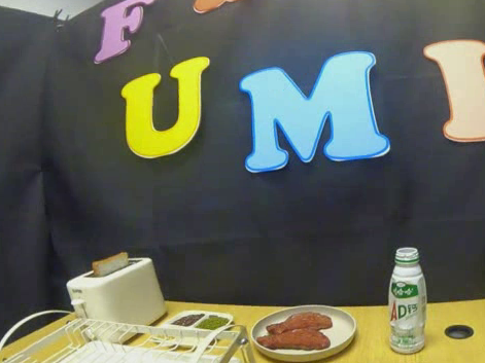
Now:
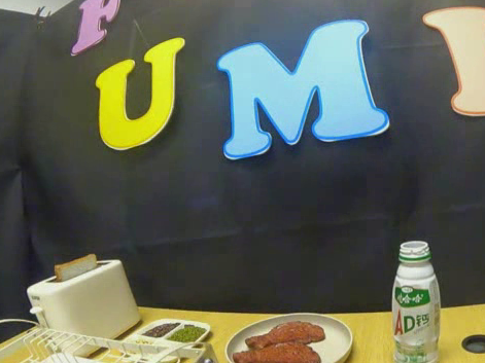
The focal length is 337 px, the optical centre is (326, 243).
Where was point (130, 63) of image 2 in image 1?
[156, 76]
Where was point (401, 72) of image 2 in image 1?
[401, 100]
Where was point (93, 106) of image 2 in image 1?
[119, 115]
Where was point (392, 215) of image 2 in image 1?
[389, 224]
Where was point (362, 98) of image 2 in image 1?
[368, 124]
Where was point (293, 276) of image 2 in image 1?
[304, 274]
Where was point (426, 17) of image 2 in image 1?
[427, 50]
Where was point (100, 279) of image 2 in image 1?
[135, 274]
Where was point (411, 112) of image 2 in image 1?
[408, 136]
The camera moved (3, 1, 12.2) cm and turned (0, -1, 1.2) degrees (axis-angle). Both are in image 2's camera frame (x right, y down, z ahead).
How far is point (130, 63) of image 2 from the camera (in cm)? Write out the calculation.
In image 1: (156, 76)
Lens distortion: too large to triangulate
Depth by eye ≈ 68.1 cm
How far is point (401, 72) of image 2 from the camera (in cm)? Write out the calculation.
In image 1: (401, 100)
Lens distortion: too large to triangulate
Depth by eye ≈ 56.8 cm
